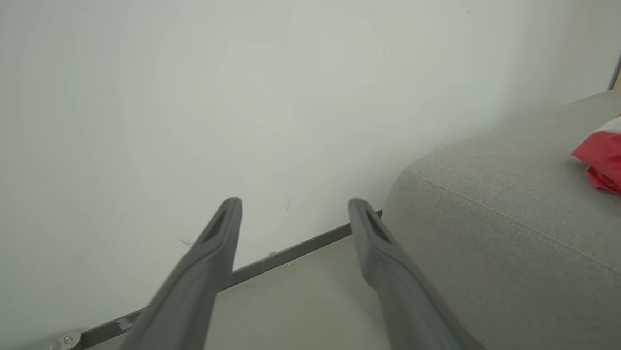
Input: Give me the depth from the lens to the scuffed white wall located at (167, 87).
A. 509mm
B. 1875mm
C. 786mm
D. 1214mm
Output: A
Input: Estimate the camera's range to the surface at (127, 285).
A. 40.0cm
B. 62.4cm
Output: B
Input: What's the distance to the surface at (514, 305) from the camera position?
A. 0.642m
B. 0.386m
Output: B
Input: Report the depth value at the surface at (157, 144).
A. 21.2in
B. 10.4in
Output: A
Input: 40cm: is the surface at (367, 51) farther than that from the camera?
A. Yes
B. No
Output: A
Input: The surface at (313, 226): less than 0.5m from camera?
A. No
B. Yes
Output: A
